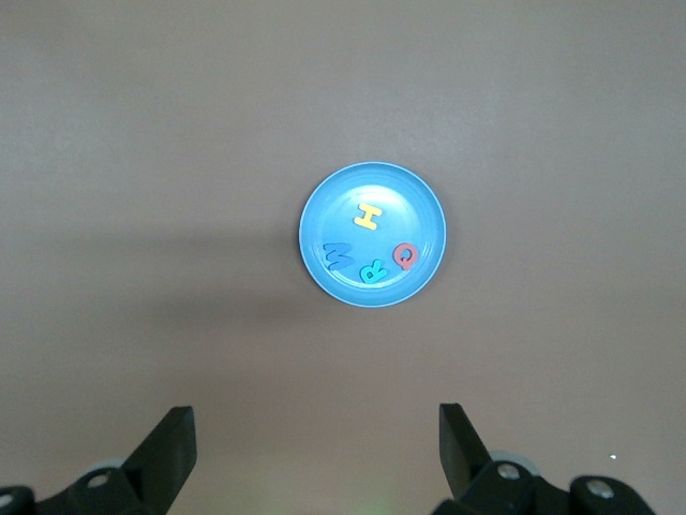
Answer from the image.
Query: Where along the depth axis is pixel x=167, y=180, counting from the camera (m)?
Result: 0.561
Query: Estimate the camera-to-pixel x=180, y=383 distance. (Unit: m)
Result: 0.616
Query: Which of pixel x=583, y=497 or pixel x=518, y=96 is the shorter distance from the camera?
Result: pixel x=583, y=497
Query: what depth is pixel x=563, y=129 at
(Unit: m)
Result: 0.556
